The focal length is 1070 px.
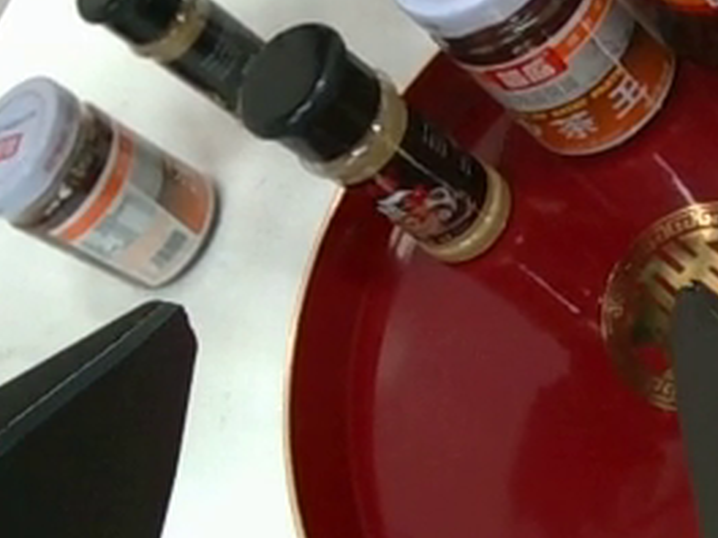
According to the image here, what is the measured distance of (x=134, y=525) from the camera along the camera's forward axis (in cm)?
12.9

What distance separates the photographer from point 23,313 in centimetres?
57.2

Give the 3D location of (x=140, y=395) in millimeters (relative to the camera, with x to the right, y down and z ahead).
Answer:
(-25, 15, 131)

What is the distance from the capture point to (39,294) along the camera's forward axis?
56.9 centimetres

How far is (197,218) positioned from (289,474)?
0.154 meters

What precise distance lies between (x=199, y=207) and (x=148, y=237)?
0.028 metres

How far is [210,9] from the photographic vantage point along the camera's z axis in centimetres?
45.9

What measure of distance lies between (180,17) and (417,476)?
0.698ft

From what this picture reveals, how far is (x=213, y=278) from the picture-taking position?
488 mm

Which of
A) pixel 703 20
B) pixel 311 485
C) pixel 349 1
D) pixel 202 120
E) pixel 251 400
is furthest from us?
pixel 202 120

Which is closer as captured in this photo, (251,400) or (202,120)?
(251,400)

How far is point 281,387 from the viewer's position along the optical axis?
17.07 inches

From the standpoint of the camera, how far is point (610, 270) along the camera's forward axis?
355mm

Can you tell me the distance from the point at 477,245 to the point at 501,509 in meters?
0.094

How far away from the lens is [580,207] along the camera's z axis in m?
0.373

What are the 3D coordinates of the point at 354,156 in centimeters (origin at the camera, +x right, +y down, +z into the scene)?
(-0.1, -3.6, 33.9)

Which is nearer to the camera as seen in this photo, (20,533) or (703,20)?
(20,533)

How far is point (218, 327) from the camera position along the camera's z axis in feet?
1.549

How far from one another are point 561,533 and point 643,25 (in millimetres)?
165

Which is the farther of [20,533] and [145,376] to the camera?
[145,376]

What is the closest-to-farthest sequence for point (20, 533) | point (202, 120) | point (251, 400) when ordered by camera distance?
point (20, 533)
point (251, 400)
point (202, 120)

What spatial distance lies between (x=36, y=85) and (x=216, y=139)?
0.325 feet

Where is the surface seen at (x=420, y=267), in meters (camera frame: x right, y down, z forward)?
(0.024, -0.001, 0.409)
